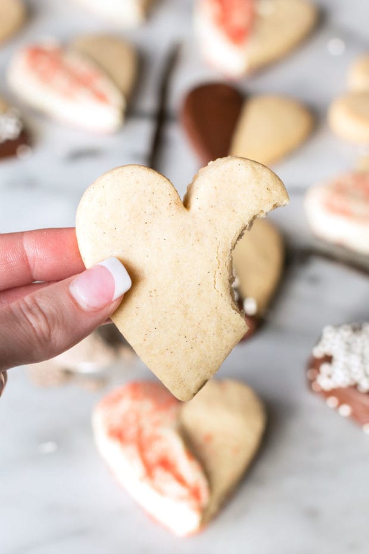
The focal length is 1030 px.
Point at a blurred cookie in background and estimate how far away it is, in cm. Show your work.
Position in the image: (179, 447)
Edges: (98, 448), (259, 445)
Apparent span = √((259 − 98)² + (448 − 445)²) = 161 px
Physical span ≈ 5.9 cm
Distance from the camera = focal length × physical span / apparent span = 1030 × 5.9 / 161 = 37.7 cm
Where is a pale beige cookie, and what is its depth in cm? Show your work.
Position in the image: (176, 260)
Edges: (171, 183), (176, 396)
Apparent span = √((176 − 171)² + (396 − 183)²) = 213 px
Physical span ≈ 6.5 cm
Distance from the camera = focal length × physical span / apparent span = 1030 × 6.5 / 213 = 31.4 cm
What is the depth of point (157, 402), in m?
0.386
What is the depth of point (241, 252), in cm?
43.2
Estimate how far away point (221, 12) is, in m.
0.522
